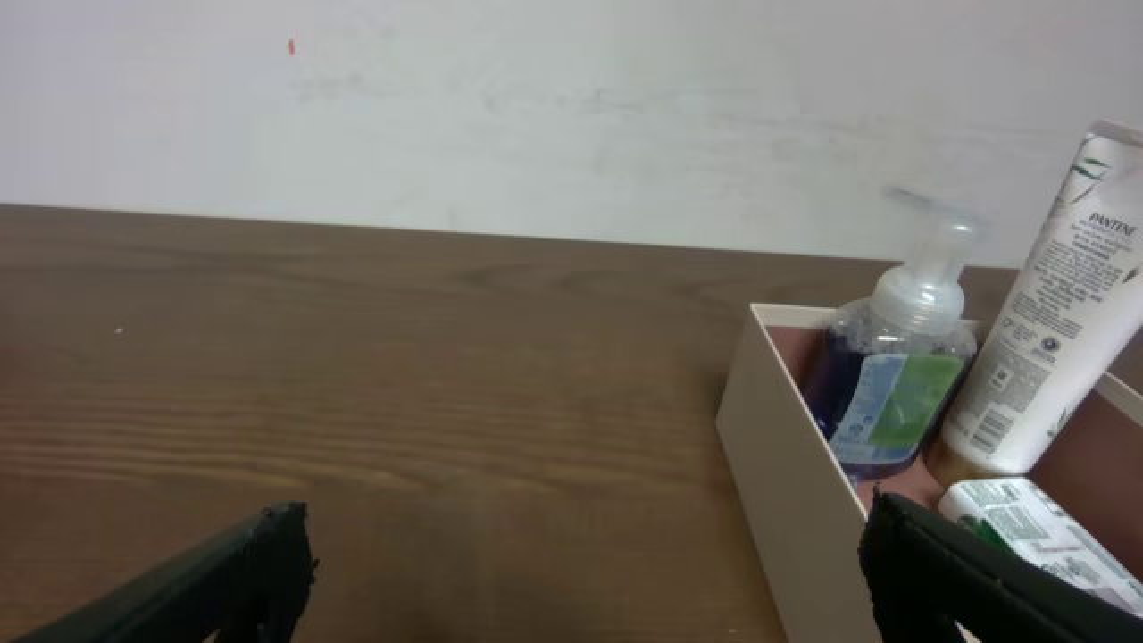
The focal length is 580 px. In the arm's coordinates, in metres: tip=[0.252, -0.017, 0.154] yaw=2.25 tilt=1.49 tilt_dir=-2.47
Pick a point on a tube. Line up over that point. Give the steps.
Tube: at (1068, 320)
Where the gripper would land: below the picture
Gap right in the picture ≈ 0.249 m
Gap up in the picture ≈ 0.179 m
Picture right, in the arm's axes = (cos(yaw), sin(yaw)) = (cos(2.25), sin(2.25)) = (-0.628, 0.778)
Picture up, in the arm's axes = (-sin(yaw), cos(yaw)) = (-0.778, -0.628)
Move = gap right * picture right + gap up * picture up = 0.249 * (-0.628, 0.778) + 0.179 * (-0.778, -0.628) = (-0.296, 0.081) m
Target = tip + move = (0.252, -0.017) + (-0.296, 0.081) = (-0.044, 0.064) m
Distance to move = sqrt((-0.296)^2 + 0.081^2) = 0.307 m
Lined up before moving (within 0.02 m)? 0.307 >= 0.02, so no
